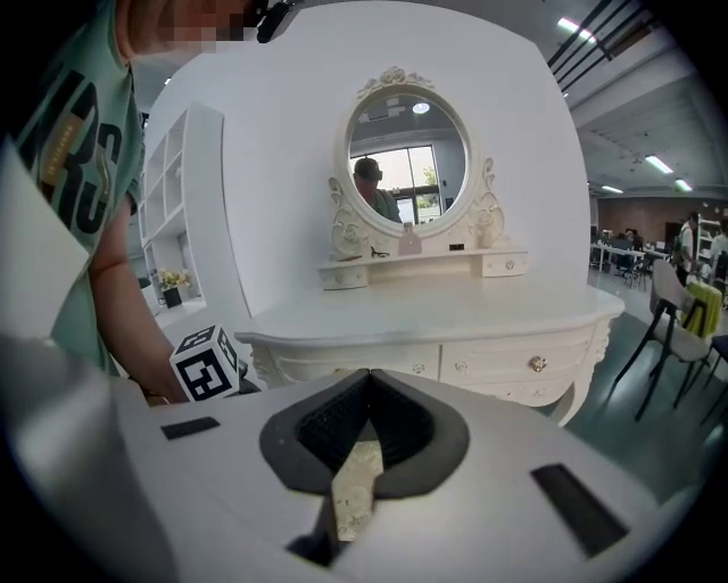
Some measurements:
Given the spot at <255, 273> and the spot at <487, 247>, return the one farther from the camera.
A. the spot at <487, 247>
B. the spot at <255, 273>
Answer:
B
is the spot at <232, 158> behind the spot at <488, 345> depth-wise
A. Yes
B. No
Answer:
A
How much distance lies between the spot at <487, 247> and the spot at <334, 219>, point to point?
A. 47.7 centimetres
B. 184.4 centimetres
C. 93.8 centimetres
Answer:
A
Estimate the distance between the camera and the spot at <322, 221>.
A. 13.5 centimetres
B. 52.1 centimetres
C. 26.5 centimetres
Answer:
B
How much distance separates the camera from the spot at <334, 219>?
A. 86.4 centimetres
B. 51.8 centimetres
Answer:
B
